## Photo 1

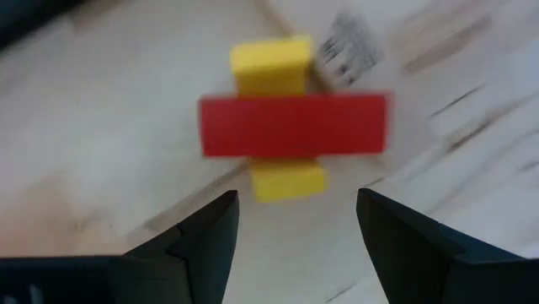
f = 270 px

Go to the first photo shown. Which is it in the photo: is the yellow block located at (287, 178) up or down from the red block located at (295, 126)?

down

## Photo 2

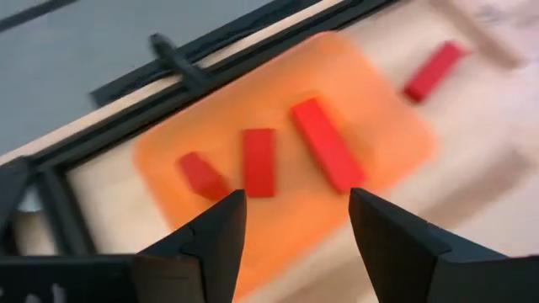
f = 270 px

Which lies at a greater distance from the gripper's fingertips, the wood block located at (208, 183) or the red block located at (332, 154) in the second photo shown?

red block

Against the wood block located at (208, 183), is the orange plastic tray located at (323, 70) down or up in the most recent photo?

up

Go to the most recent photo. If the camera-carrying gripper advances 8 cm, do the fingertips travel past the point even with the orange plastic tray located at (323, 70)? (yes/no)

no

